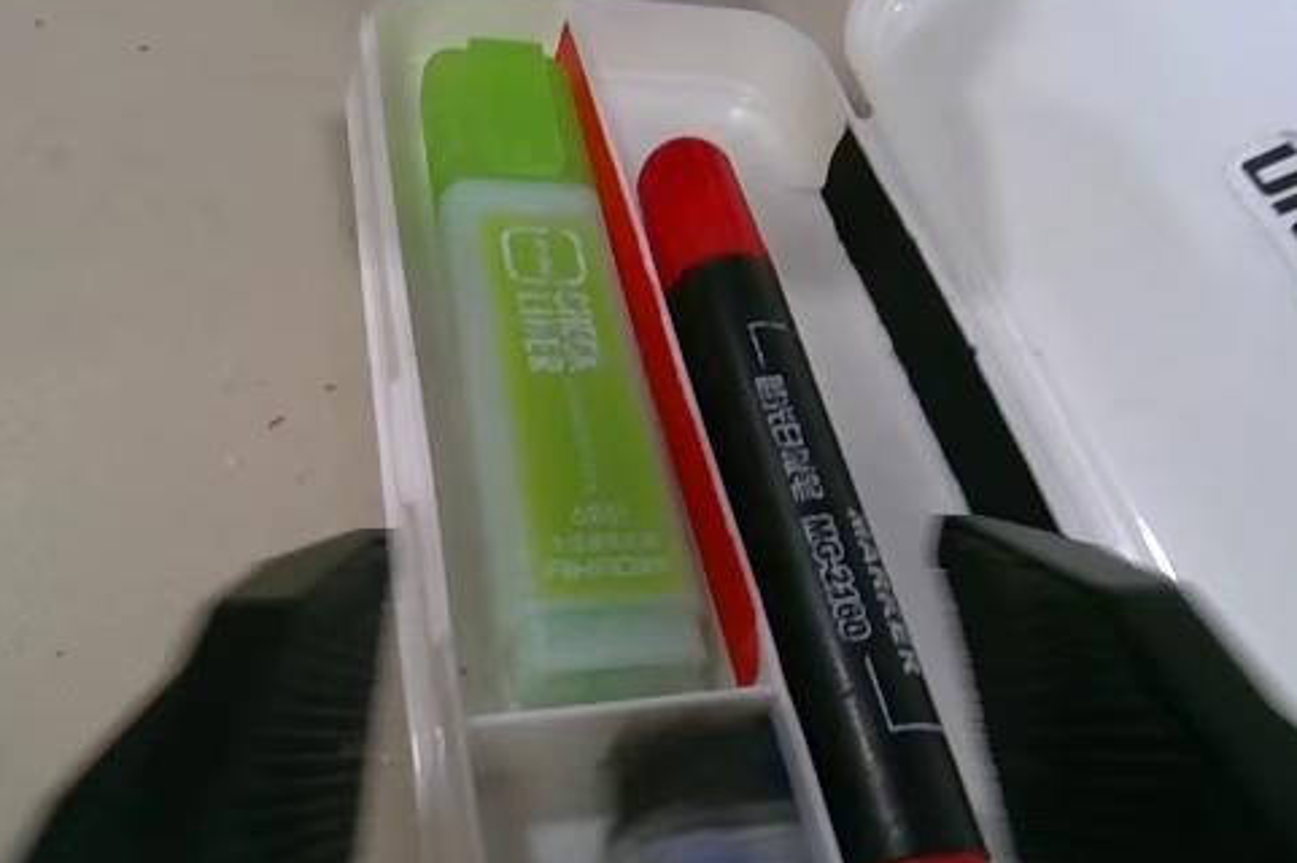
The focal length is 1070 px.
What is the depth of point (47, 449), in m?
0.145
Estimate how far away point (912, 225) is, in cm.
18.3
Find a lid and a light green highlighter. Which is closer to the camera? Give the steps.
Lid: pixel (1042, 60), depth ~ 17.7 cm
Light green highlighter: pixel (591, 581), depth ~ 12.8 cm
Depths: 12.8 < 17.7
Closer to the camera: light green highlighter
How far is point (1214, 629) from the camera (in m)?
0.073
